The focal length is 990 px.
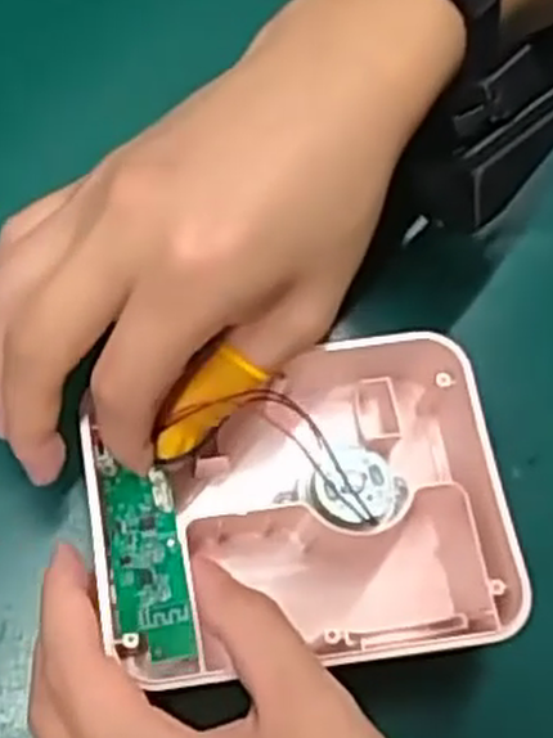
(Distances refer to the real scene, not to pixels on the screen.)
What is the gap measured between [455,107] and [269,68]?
6.7 centimetres

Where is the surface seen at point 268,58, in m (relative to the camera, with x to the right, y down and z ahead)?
(-0.003, -0.092, 0.292)

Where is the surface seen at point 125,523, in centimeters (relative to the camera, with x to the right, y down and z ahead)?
(-4.8, 4.8, 30.7)

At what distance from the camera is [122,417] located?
0.28m

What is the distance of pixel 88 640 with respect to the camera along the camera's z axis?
266mm

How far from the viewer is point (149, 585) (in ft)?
0.97

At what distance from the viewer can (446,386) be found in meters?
0.34

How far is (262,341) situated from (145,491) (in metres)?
0.06

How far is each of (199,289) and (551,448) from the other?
0.648ft

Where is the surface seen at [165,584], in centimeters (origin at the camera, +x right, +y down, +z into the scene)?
(-3.4, 6.4, 29.6)

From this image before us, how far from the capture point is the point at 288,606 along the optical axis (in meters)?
0.34

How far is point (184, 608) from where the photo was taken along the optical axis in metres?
0.29

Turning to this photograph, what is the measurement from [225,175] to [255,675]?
0.445 ft

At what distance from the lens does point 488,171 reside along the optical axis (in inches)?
12.49

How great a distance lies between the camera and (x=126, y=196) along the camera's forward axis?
0.26m

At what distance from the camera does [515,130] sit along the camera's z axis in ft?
1.06
